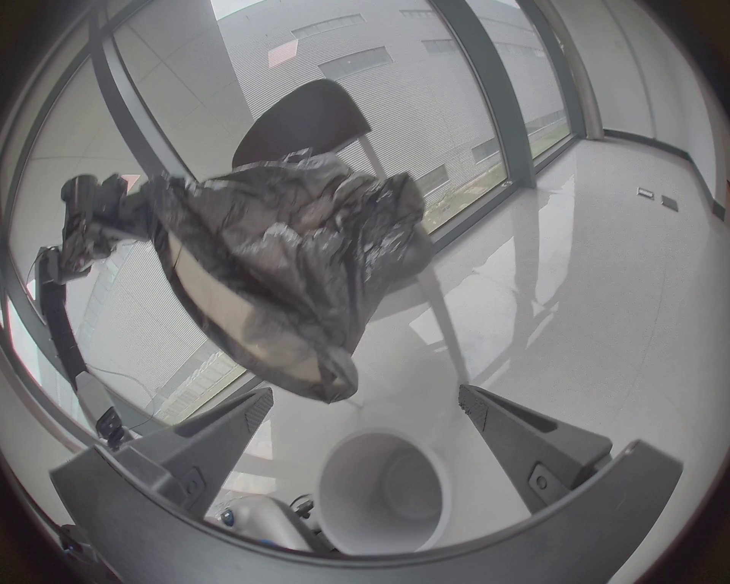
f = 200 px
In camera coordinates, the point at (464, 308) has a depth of 63.9 cm.
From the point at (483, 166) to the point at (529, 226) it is 43.8 cm.
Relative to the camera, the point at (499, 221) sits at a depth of 84.7 cm.
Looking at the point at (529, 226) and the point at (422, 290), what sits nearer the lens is the point at (422, 290).
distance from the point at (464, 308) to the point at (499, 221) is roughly 58.0 cm
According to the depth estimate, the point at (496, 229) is 81.9 cm from the camera.
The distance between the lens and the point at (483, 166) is 87.4 cm.
